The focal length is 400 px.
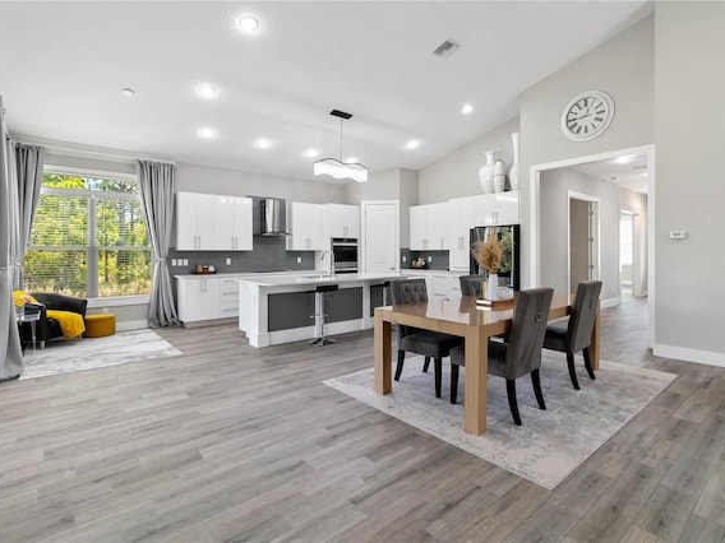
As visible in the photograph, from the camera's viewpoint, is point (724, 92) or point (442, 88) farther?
point (442, 88)

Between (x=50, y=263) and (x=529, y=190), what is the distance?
697 cm

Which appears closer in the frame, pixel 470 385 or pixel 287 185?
pixel 470 385

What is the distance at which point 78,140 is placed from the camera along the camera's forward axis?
572 centimetres

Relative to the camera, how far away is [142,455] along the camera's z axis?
7.57 ft

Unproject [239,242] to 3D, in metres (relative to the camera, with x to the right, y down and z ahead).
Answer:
(-2.17, -0.51, 7.07)

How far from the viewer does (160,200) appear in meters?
6.43

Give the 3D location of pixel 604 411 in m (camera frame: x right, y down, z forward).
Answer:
(1.74, 1.01, 2.87)

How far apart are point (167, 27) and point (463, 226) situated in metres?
5.06

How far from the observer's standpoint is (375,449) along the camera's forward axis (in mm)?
2357

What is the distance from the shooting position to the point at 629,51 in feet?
15.2

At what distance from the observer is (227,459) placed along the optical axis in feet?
7.42

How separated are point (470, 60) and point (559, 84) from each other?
57.2 inches

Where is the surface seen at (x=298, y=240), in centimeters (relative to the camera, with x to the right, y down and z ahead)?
(-126, -61, 783)

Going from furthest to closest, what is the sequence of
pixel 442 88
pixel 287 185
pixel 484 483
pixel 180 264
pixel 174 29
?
1. pixel 287 185
2. pixel 180 264
3. pixel 442 88
4. pixel 174 29
5. pixel 484 483

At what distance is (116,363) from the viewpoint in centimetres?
426

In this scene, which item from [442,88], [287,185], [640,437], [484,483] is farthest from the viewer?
[287,185]

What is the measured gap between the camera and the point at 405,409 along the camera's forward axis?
292 centimetres

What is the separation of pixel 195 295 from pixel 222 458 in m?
4.59

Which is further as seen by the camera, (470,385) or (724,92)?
(724,92)

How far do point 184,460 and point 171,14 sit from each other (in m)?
3.54

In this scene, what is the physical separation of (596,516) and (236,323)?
5.92 meters

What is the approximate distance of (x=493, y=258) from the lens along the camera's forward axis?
3309mm
